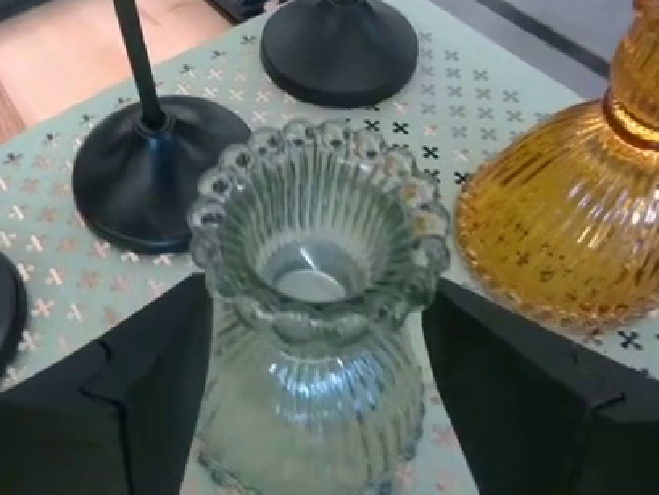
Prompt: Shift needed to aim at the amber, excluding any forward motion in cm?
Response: right by 7.2 / up by 0.7

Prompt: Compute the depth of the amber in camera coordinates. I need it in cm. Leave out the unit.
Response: 14.0

